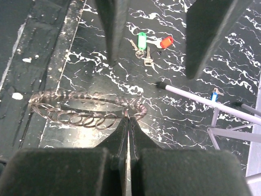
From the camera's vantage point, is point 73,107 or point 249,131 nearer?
point 73,107

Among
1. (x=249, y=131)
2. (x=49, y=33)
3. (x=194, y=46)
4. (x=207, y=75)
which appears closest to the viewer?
(x=194, y=46)

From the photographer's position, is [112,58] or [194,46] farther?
[194,46]

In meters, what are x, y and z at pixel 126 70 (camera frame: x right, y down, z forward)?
(-0.012, -0.076, 0.411)

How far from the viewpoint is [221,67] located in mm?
555

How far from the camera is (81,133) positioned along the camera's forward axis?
0.36 metres

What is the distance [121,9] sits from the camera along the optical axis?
3.80 inches

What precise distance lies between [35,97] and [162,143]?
1.110 feet

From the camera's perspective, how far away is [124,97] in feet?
1.33

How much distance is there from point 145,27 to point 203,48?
0.34 meters

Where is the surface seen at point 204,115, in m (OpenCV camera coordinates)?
(0.238, 0.052, 0.516)

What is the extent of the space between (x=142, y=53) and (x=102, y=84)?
0.14 metres

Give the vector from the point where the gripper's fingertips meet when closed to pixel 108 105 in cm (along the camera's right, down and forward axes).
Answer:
(-5.2, -0.4, 24.2)

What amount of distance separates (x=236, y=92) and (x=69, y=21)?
1.952 feet

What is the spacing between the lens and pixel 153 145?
83 mm

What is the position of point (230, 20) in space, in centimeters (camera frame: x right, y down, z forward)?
(7.2, -5.6, 11.3)

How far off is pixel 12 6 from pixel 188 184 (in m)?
0.43

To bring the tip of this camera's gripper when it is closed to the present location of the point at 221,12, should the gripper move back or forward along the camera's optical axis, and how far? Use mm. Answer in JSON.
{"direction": "back", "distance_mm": 35}

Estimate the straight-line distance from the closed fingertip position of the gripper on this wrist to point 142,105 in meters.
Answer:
0.26

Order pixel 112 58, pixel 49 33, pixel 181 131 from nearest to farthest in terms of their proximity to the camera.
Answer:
pixel 112 58
pixel 49 33
pixel 181 131

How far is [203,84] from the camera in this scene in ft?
1.70

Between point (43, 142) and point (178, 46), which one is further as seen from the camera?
point (178, 46)

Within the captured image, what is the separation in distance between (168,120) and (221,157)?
43.9 centimetres

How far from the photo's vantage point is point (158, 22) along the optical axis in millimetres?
455

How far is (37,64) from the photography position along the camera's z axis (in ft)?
1.10

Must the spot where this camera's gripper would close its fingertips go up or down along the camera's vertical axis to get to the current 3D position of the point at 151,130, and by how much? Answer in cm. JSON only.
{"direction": "down", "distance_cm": 6.4}

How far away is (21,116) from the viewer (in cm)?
32.2
